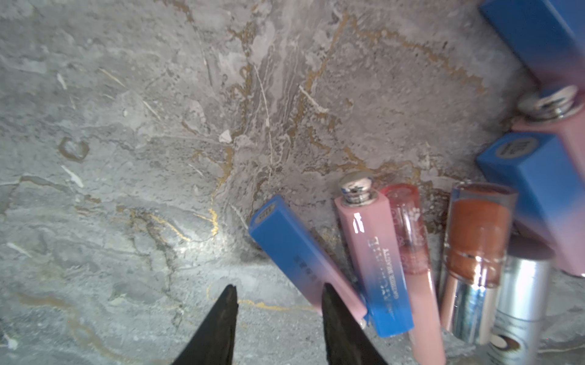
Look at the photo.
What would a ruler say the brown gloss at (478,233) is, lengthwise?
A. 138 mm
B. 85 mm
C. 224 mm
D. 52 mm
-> B
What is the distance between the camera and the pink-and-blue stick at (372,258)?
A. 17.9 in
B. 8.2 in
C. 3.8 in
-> C
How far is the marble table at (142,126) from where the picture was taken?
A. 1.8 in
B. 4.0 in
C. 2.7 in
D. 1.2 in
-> B
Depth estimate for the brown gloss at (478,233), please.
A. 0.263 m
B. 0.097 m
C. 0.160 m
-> B
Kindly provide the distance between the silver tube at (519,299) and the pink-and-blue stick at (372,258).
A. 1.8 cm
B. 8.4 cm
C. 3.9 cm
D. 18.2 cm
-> B
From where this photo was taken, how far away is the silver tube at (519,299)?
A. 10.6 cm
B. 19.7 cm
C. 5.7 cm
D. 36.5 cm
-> A
